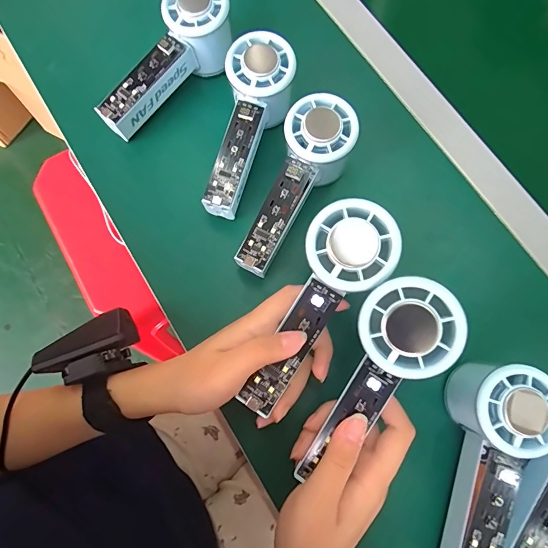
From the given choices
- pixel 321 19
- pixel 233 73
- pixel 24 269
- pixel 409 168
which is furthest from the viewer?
pixel 24 269

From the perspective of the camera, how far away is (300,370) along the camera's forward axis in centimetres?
26.5

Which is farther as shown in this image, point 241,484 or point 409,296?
point 241,484

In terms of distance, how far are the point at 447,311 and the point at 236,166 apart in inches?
7.73

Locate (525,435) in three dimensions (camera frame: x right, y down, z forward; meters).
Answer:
(0.163, 0.104, 0.242)

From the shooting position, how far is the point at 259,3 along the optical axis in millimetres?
410

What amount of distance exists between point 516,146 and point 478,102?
0.106 metres

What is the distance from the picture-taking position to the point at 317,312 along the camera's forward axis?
0.808 feet

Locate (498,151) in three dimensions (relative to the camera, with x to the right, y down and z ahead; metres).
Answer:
(0.417, -0.228, 0.696)

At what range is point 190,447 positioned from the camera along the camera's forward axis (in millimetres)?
431

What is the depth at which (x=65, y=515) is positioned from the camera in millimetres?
355

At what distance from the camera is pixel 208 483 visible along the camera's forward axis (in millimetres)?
439

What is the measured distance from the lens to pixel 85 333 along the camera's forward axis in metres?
0.278

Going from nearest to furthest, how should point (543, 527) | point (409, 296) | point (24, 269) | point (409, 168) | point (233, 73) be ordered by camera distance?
point (409, 296) → point (543, 527) → point (233, 73) → point (409, 168) → point (24, 269)

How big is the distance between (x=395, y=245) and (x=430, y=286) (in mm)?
33

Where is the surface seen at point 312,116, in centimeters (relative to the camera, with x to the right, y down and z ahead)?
(3.1, -12.5, 29.8)

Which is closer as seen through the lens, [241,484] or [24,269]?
[241,484]

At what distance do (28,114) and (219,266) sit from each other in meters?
1.126

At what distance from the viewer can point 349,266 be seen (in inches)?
9.18

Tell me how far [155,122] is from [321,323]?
0.841 ft

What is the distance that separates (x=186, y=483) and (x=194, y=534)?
49 mm

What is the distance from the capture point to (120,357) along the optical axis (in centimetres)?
28.5

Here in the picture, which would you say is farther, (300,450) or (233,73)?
(233,73)
